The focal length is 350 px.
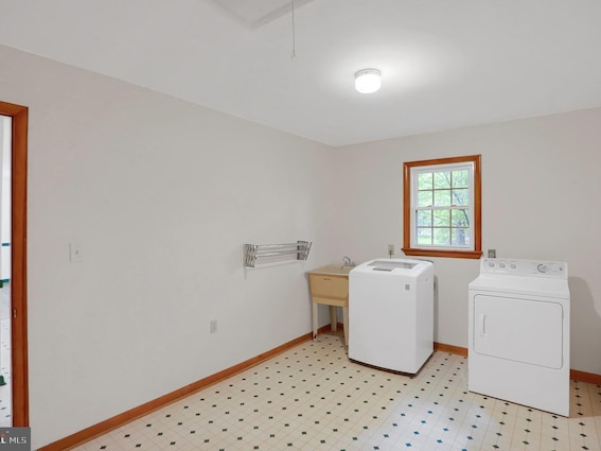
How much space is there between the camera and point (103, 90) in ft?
7.81

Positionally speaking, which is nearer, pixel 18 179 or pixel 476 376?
pixel 18 179

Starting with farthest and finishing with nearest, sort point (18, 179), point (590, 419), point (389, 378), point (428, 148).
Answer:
point (428, 148) > point (389, 378) > point (590, 419) > point (18, 179)

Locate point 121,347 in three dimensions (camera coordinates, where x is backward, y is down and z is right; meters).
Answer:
(-2.49, 0.86, -1.27)

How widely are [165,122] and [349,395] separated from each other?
265cm

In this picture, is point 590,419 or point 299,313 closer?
point 590,419

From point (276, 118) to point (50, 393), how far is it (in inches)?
109

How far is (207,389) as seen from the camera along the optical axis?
3.01 m

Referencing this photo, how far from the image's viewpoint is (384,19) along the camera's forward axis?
176 centimetres

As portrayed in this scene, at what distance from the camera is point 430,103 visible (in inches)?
119

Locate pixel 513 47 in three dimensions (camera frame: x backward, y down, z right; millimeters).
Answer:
(-2031, -1015, 1214)

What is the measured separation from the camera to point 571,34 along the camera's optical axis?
190 centimetres

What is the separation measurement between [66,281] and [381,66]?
244 cm

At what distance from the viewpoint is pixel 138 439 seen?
2303 mm

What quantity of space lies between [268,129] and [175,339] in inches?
87.5

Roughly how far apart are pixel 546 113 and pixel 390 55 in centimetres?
202

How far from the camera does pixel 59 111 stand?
2181 mm

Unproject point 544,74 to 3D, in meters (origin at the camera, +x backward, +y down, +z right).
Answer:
(-2.42, -1.02, 1.65)

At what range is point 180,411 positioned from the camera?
2.66 meters

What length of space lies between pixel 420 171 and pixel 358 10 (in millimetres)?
2683

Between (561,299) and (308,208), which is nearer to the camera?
(561,299)

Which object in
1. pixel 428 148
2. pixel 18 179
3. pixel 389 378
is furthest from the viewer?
pixel 428 148

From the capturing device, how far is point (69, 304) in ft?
7.33
